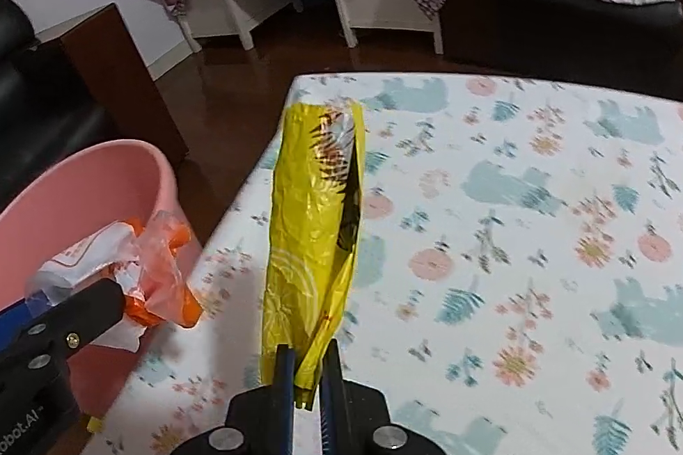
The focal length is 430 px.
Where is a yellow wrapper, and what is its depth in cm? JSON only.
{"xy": [315, 193], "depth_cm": 12.1}
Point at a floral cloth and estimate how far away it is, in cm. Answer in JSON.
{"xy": [613, 290], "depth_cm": 18.5}
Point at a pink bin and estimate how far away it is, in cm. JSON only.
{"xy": [114, 180], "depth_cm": 37.2}
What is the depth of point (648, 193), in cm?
21.1
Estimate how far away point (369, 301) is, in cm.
22.6
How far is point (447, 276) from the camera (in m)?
0.223
